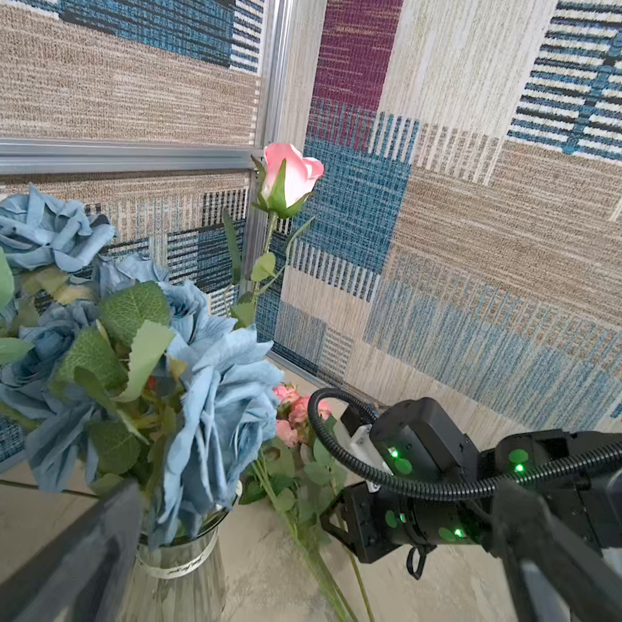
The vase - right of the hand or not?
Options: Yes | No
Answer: No
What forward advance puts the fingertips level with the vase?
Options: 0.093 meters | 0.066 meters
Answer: 0.093 meters
